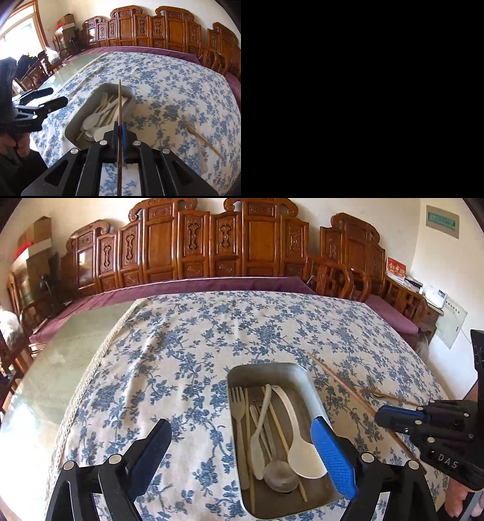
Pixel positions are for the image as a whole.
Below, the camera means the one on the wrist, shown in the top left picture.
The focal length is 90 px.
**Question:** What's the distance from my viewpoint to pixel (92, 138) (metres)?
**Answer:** 0.206

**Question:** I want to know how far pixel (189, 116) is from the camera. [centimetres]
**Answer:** 22.1

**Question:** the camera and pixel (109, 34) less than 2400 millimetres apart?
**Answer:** yes

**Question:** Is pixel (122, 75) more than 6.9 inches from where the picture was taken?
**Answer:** yes

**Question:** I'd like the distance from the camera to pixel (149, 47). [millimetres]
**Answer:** 1049

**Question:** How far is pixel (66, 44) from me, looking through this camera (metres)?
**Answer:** 1.352

